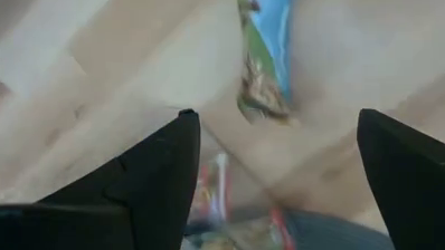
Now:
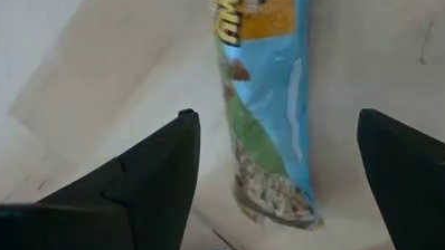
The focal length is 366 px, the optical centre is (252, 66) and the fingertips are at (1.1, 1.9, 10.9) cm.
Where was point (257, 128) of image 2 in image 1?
[262, 44]
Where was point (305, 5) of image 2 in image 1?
out of view
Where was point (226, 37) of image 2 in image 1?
out of view
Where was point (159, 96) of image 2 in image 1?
[188, 34]
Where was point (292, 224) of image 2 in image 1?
[276, 117]
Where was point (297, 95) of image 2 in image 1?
[284, 29]
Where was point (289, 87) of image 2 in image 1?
[280, 23]
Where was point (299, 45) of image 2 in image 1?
out of view
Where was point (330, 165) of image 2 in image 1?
[302, 82]
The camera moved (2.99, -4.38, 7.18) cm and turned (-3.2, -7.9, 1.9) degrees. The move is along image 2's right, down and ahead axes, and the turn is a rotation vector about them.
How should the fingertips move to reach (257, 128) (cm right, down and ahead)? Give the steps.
In image 1: (262, 44)
Lens distortion: small
With the camera's turn undone = (262, 44) rotated by (3.2, 7.9, -1.9) degrees = (312, 22)
Disparity in y = 22 − 128 = -106 px
Pixels from centre = 22 − 66 = -44 px
Depth = (focal length × move down − pixels from centre × move ahead) ÷ disparity = (366 × (-4.38) − (-44) × 7.18) ÷ (-106) = (-1603.08 − (-315.92)) ÷ (-106) = -1287.16 ÷ (-106) = 12.1 cm
Right of the camera = (x − centre x) × depth ÷ focal length = (257 − 252) × 12.1 ÷ 366 = 0.2 cm
Down from the camera = (y − centre y) × depth ÷ focal length = (128 − 66) × 12.1 ÷ 366 = 2.0 cm
Offset = (right, down, depth) − fingertips = (0.2, 2.0, 12.1) − (1.1, 1.9, 10.9) = (-0.9, 0.1, 1.2) cm
If I closed now, would that point be between the fingertips? maybe
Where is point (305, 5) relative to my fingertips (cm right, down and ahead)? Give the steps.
In image 1: out of view, so can't triangulate
Depth ≈ 11.5 cm
Right of the camera = (x − centre x) × depth ÷ focal length = (305 − 252) × 11.5 ÷ 366 = 1.7 cm
Down from the camera = (y − centre y) × depth ÷ focal length = (5 − 66) × 11.5 ÷ 366 = -1.9 cm
Offset = (right, down, depth) − fingertips = (1.7, -1.9, 11.5) − (1.1, 1.9, 10.9) = (0.6, -3.8, 0.6) cm
If I closed now, would that point be between the fingertips? no
